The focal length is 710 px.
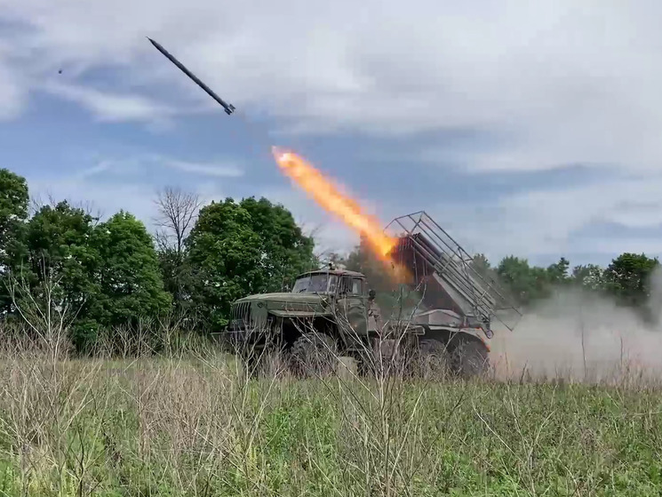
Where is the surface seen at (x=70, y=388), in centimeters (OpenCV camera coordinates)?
(-211, 113, 576)

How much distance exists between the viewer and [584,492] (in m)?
5.80

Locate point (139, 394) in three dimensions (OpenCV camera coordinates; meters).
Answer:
(-2.21, 1.68, 8.18)

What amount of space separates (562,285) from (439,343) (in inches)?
290

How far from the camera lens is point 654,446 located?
7.74 meters

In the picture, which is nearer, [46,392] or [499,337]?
[46,392]

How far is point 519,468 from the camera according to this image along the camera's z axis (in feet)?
21.4

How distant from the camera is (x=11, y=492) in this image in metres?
6.40

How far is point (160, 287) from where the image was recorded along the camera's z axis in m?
35.2

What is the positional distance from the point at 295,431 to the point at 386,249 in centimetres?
944

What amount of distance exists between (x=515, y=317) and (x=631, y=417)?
8330mm

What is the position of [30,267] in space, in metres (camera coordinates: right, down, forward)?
(-12.82, 0.80, 30.37)

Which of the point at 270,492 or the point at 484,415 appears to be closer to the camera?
the point at 270,492

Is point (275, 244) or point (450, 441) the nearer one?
point (450, 441)

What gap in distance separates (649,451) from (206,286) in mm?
29978

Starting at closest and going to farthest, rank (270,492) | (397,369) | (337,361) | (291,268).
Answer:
1. (397,369)
2. (270,492)
3. (337,361)
4. (291,268)

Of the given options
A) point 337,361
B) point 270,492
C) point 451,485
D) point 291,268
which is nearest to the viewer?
point 270,492

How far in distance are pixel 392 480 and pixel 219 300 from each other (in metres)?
32.3

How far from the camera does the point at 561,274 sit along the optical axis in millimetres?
23823

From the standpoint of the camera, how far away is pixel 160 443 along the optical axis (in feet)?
21.9

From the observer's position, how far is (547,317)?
64.0 ft

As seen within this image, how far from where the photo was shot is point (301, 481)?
18.6 ft

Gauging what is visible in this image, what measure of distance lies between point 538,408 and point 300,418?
9.95 feet
